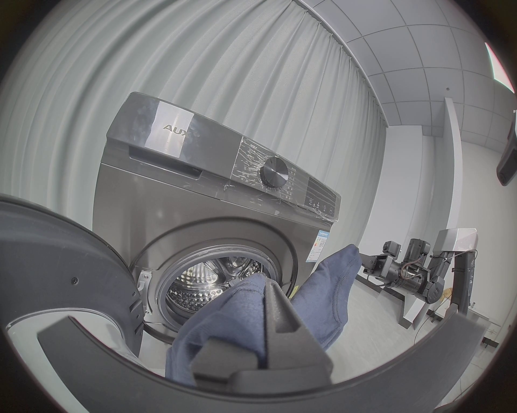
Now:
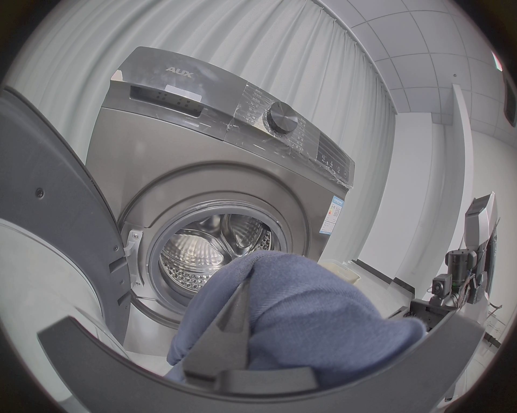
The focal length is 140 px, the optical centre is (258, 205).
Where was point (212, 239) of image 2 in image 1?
[208, 262]
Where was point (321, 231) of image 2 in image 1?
[308, 260]
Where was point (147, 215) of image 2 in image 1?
[156, 260]
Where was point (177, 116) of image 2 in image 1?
[178, 178]
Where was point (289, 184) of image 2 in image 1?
[278, 228]
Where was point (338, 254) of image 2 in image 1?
hidden
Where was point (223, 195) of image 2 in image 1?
[221, 242]
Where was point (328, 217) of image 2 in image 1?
[314, 248]
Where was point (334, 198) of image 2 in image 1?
[320, 231]
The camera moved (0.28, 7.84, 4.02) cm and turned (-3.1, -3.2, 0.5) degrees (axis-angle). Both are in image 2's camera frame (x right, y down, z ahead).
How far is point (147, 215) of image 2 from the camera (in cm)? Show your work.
In image 1: (156, 260)
Lens distortion: too large to triangulate
Estimated depth ≈ 19.4 cm
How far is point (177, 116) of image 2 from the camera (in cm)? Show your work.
In image 1: (178, 178)
Lens distortion: too large to triangulate
Estimated depth ≈ 16.6 cm
